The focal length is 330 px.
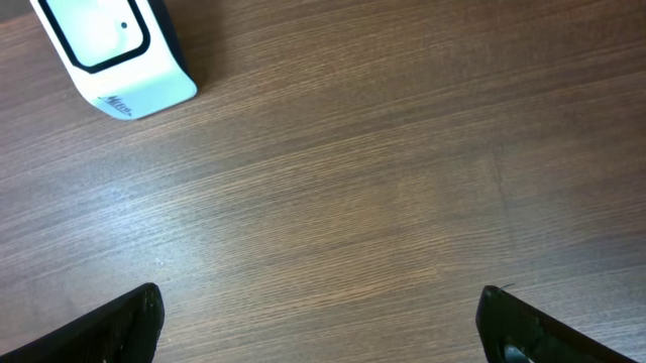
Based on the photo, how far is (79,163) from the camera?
0.338m

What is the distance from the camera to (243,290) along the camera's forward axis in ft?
1.038

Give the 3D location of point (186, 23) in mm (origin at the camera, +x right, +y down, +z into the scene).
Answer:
(-139, -164, 339)

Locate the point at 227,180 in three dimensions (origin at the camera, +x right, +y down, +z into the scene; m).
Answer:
(-0.091, 0.001, 0.325)

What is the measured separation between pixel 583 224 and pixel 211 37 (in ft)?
1.321

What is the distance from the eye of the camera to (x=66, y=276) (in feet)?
1.086

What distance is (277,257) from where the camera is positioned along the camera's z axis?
0.316 metres

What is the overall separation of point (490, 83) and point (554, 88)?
60mm

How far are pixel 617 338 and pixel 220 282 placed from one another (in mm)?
365

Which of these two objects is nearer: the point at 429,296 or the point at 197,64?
the point at 429,296

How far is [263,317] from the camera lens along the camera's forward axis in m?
0.313

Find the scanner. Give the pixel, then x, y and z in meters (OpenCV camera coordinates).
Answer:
[111,50], at (-0.174, -0.108, 0.270)

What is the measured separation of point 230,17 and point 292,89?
0.332 ft

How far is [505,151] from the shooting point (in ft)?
1.006

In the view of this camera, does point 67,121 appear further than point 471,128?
Yes

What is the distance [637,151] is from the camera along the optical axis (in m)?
0.298

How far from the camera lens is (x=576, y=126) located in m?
0.303
